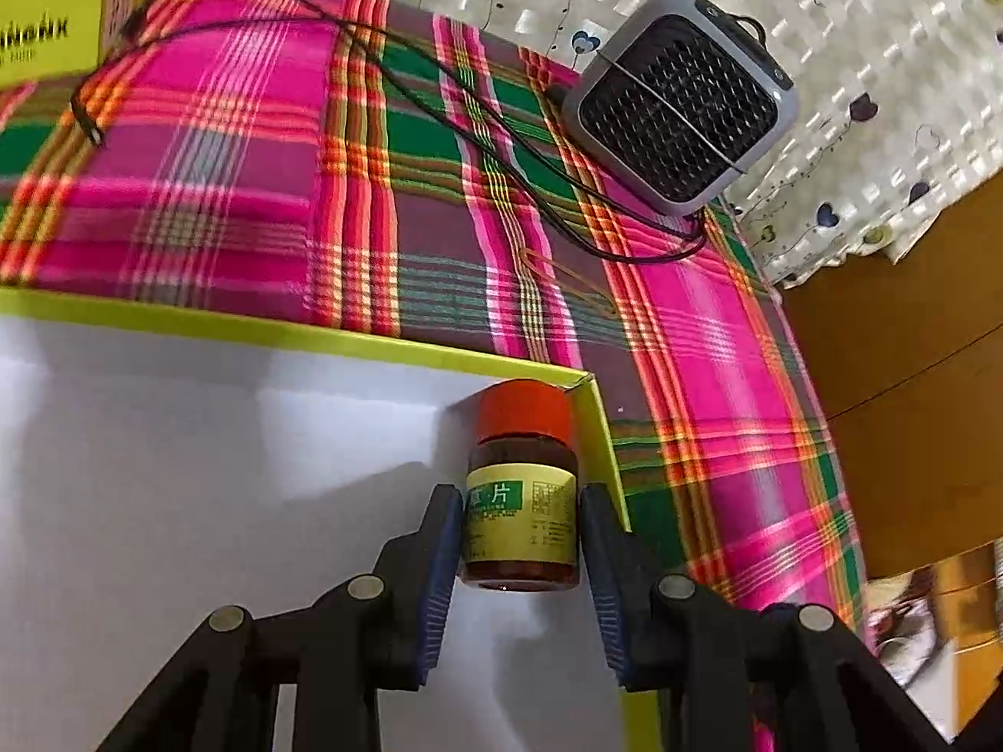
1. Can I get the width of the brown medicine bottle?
29 millimetres
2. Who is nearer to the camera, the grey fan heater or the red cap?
the red cap
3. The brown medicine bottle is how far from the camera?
109 millimetres
